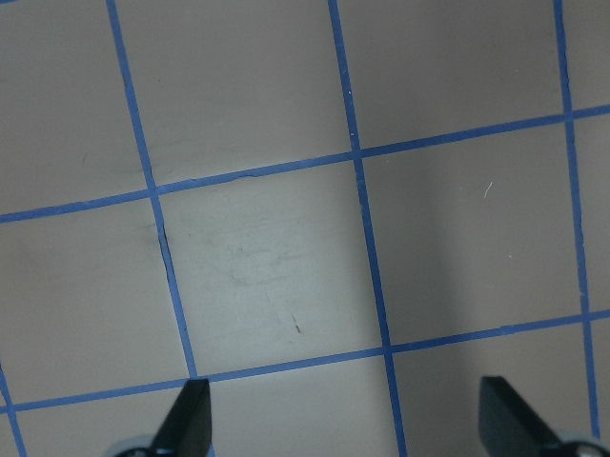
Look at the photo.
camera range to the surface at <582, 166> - 50.3 cm
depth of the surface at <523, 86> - 49.1 cm
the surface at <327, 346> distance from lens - 53.8 cm
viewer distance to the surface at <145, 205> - 51.7 cm
